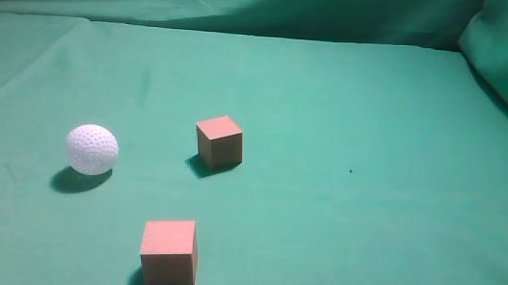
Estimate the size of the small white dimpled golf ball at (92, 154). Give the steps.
Physical size ≈ 3.9 cm
Edges: (92, 124), (92, 174)
Size in pixels = 174 - 124 = 50 px
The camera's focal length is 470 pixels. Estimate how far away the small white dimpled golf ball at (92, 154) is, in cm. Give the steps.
Depth = focal length · physical size / size in pixels = 470 · 3.9 / 50 = 36.7 cm
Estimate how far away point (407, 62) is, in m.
0.591
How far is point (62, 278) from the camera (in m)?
0.292
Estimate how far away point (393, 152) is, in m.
0.427
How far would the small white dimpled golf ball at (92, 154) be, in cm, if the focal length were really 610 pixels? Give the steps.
Depth = focal length · physical size / size in pixels = 610 · 3.9 / 50 = 47.6 cm
